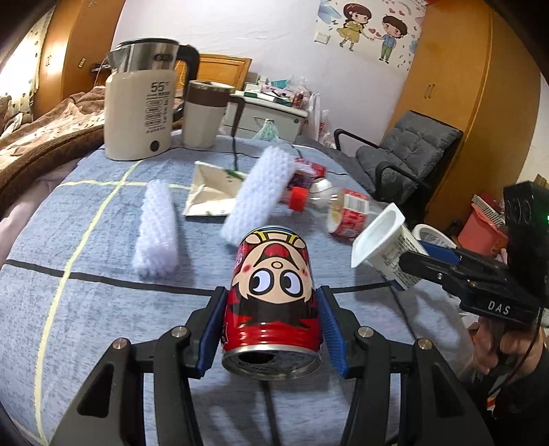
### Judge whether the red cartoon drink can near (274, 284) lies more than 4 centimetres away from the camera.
Yep.

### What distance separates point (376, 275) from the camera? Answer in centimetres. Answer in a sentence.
The estimated depth of point (376, 275) from the camera is 22.6 centimetres.

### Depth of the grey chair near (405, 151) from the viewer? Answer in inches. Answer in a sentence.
The grey chair near (405, 151) appears at a camera distance of 28.4 inches.

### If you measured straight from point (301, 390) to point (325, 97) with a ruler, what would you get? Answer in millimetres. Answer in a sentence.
The direct distance between point (301, 390) and point (325, 97) works out to 1530 millimetres.

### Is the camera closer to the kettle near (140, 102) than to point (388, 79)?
Yep.

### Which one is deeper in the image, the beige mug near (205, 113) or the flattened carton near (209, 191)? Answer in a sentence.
Of the flattened carton near (209, 191) and the beige mug near (205, 113), the more remote from the camera is the beige mug.

